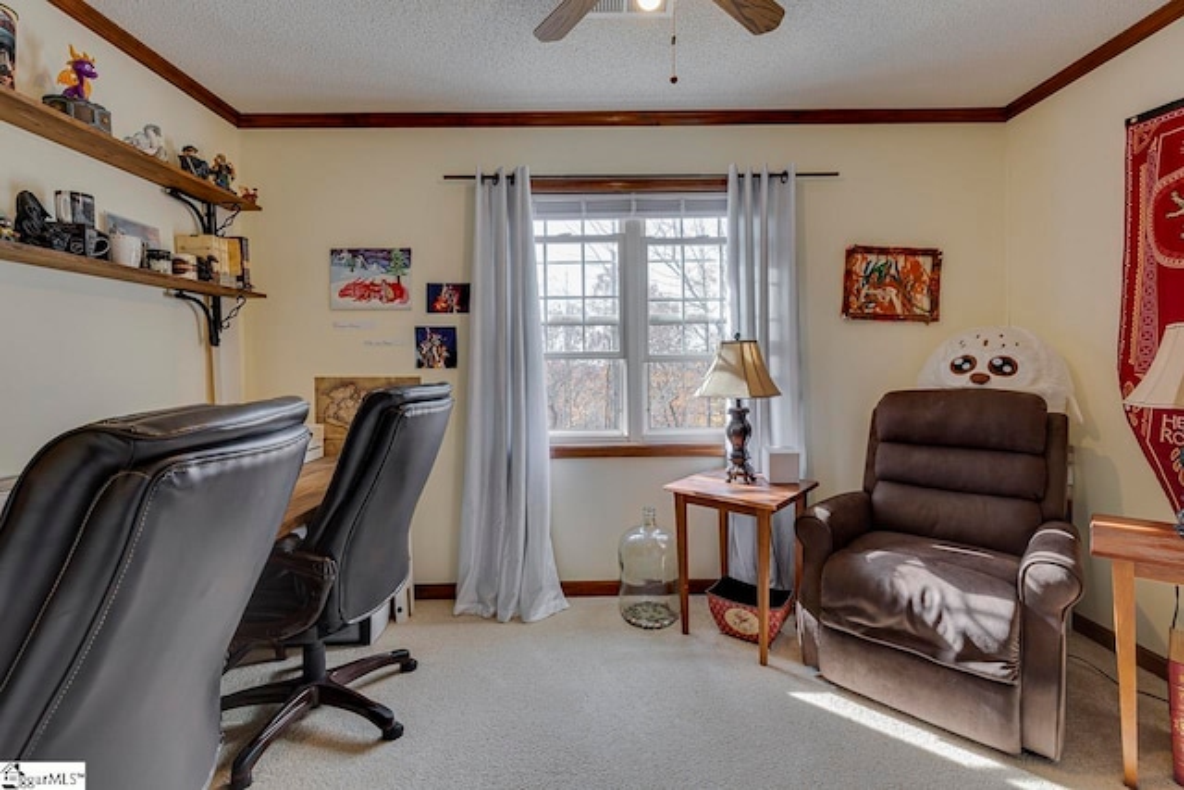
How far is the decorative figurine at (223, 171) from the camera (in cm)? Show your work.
Edges: (222, 154), (222, 188)
Actual size ≈ 15.6 cm
Size in pixels = 188 − 154 = 34 px
Focal length ≈ 570 px
Depth = focal length × actual size ÷ size in pixels = 570 × 15.6 ÷ 34 = 261.5 cm
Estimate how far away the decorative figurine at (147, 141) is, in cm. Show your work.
Edges: (124, 140), (165, 140)
Actual size ≈ 15.4 cm
Size in pixels = 165 − 124 = 41 px
Depth = focal length × actual size ÷ size in pixels = 570 × 15.4 ÷ 41 = 214.1 cm
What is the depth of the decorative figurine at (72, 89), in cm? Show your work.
Edges: (42, 96), (112, 133)
Actual size ≈ 25.1 cm
Size in pixels = √((112 − 42)² + (133 − 96)²) = 79 px
Depth = focal length × actual size ÷ size in pixels = 570 × 25.1 ÷ 79 = 181.1 cm
